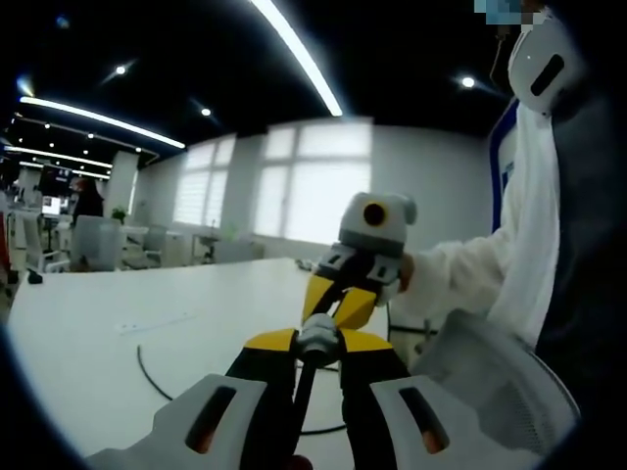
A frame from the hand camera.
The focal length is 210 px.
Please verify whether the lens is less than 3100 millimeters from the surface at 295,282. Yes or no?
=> Yes
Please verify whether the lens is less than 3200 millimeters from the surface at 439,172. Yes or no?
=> Yes
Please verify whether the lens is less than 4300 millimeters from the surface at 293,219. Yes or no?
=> Yes
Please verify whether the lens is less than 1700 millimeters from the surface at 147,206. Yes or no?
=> No
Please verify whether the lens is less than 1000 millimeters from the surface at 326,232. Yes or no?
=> No
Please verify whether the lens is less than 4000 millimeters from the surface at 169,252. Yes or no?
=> Yes
